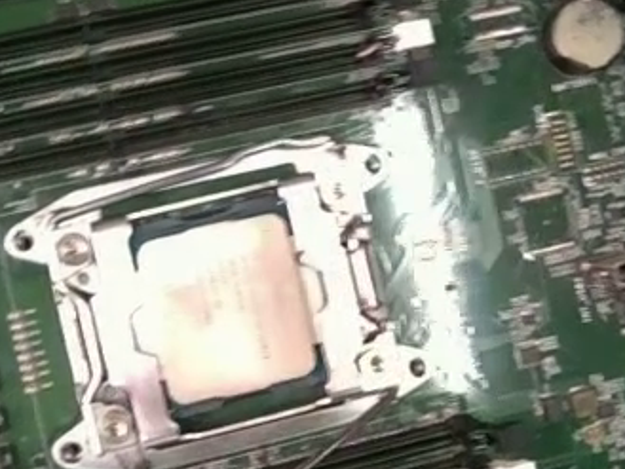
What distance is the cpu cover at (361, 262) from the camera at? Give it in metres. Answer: 0.201
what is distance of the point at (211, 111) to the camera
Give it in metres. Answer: 0.195
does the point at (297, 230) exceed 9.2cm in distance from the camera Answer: Yes.
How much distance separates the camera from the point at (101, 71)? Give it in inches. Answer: 7.4
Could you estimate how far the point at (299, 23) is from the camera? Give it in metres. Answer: 0.199
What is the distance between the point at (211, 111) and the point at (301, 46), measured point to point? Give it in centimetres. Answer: 3.0
